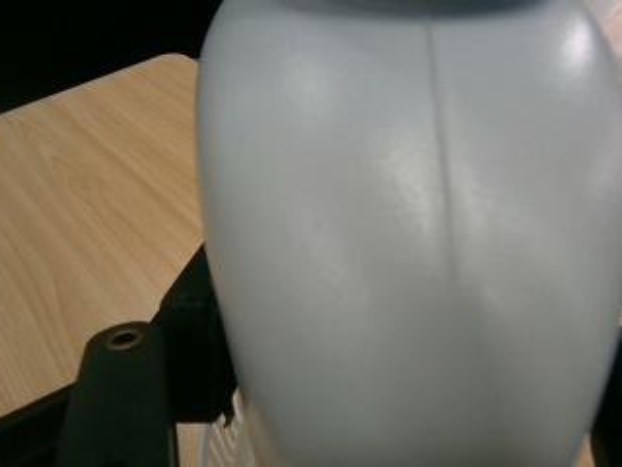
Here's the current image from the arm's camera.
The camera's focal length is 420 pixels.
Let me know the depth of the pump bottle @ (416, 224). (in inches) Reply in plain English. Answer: In camera coordinates, the pump bottle @ (416, 224) has a depth of 2.1 inches.
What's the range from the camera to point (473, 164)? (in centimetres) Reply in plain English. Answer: The distance between the lens and point (473, 164) is 5.5 centimetres.
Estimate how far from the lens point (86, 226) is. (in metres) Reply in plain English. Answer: Point (86, 226) sits 0.340 metres from the camera.
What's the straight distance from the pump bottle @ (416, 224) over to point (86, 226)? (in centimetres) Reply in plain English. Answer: Between the pump bottle @ (416, 224) and point (86, 226), the distance is 34.4 centimetres.
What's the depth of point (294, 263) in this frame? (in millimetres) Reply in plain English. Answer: In camera coordinates, point (294, 263) has a depth of 56 millimetres.
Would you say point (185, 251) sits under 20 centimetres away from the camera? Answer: no
